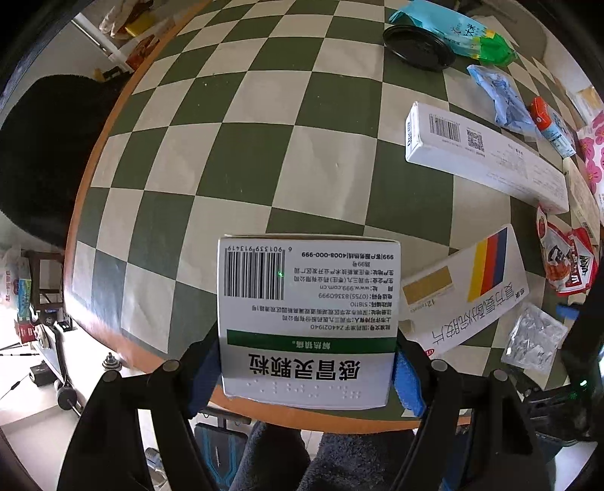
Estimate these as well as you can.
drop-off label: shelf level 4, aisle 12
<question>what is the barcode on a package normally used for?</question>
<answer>it gets scanned to identify the product, like at a checkout.</answer>
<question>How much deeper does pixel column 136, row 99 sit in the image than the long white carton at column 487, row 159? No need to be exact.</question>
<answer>The depth gap between the long white carton at column 487, row 159 and the farther pixel column 136, row 99 is 3 inches.</answer>
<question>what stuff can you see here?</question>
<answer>white boxes, black round lid, crumpled packets, checked table</answer>
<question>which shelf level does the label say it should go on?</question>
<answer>level 4</answer>
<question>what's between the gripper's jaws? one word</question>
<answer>box</answer>
